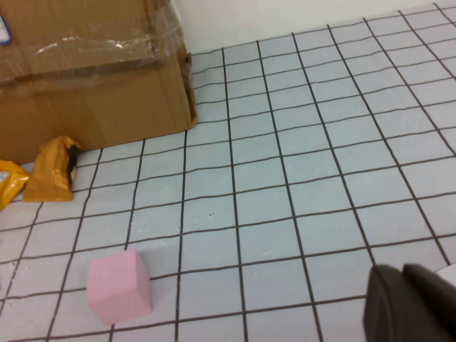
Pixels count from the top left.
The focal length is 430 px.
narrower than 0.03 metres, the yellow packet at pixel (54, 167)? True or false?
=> false
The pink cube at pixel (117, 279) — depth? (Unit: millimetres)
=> approximately 324 millimetres
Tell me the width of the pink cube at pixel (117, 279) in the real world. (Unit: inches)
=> approximately 2.0 inches
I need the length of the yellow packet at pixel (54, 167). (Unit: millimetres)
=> approximately 66 millimetres
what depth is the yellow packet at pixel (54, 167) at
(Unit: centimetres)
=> approximately 43.1 centimetres
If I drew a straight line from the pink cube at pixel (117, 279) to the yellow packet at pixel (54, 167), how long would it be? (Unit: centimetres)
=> approximately 16.4 centimetres
